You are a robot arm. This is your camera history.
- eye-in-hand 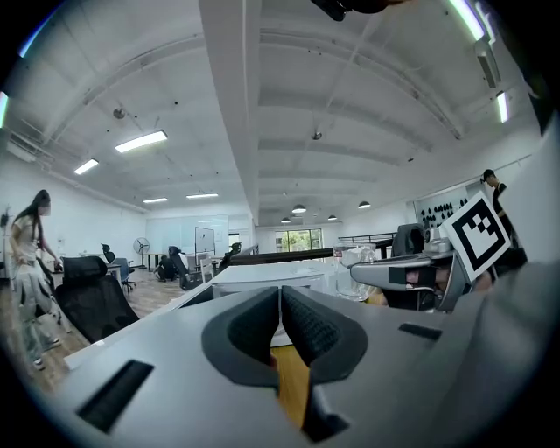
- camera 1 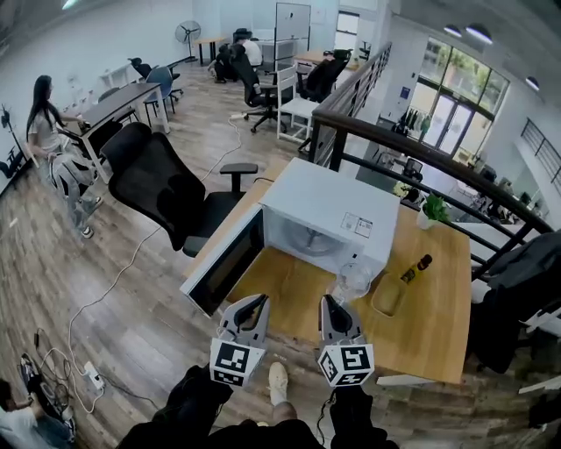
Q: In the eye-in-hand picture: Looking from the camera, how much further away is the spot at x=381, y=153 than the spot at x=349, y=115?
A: 1.61 m.
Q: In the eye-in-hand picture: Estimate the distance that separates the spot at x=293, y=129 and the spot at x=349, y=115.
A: approx 1.46 m
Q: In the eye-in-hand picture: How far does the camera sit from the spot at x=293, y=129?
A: Estimated at 3.10 m.
